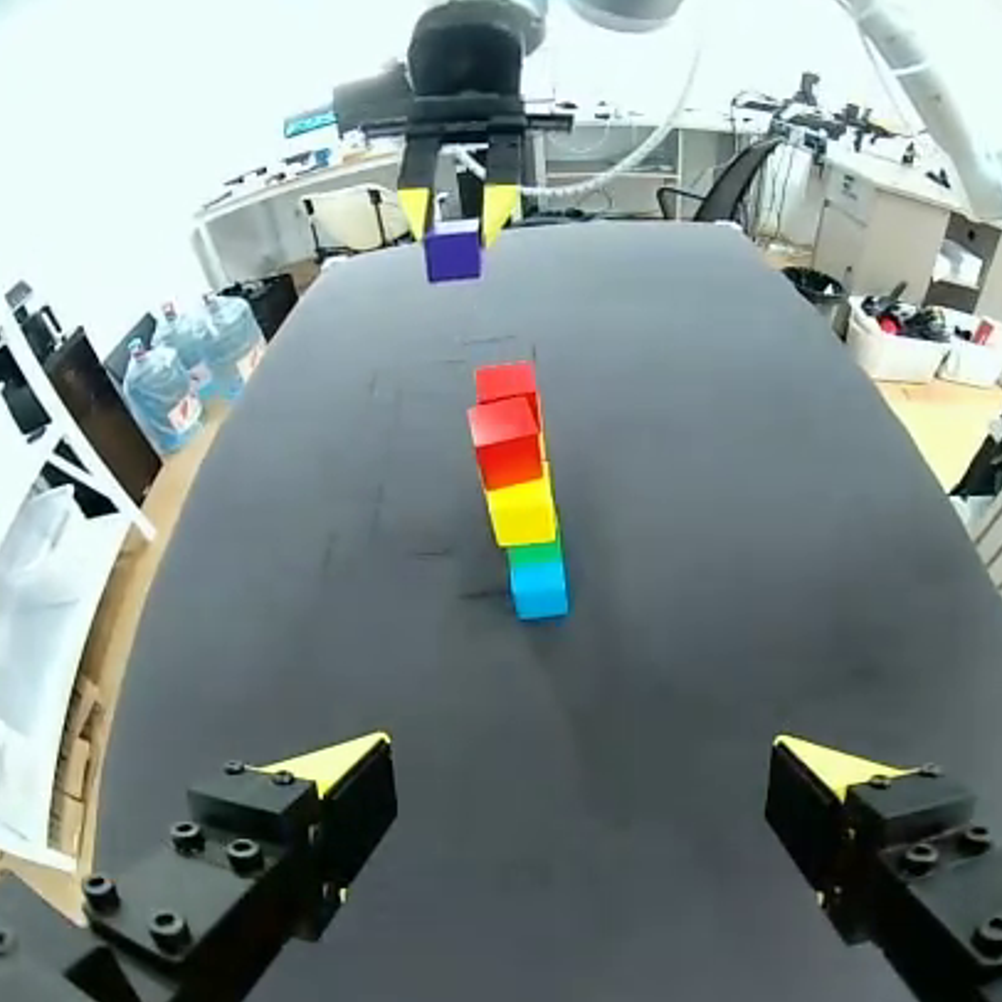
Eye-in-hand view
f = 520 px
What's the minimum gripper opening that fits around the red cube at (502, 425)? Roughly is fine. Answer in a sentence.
A gripper closing on the red cube at (502, 425) needs an opening of about 29 mm.
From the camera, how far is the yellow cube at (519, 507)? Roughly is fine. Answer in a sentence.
In this image, the depth of the yellow cube at (519, 507) is roughly 246 mm.
